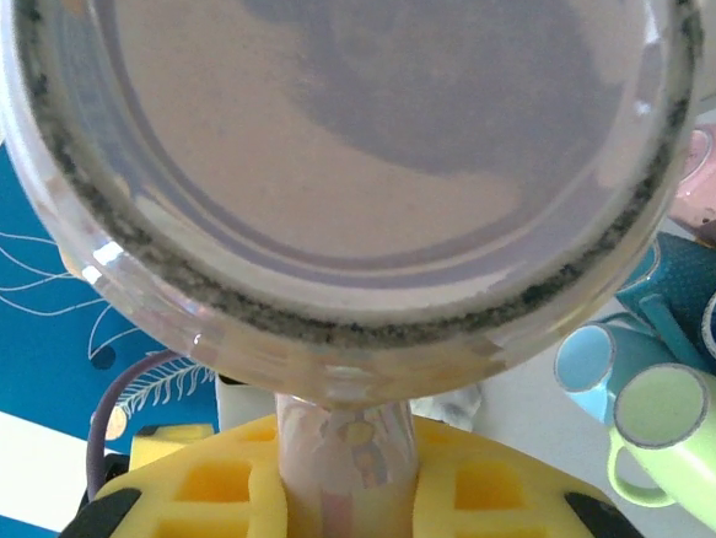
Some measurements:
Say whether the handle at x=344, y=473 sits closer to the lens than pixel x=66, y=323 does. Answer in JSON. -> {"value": true}
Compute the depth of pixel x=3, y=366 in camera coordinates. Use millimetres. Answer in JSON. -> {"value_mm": 654}
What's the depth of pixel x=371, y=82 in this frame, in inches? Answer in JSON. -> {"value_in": 2.4}
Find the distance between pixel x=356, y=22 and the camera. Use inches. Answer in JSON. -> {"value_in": 2.4}
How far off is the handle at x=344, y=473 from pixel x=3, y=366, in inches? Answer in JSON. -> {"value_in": 30.7}
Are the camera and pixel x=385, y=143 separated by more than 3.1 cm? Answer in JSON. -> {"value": true}
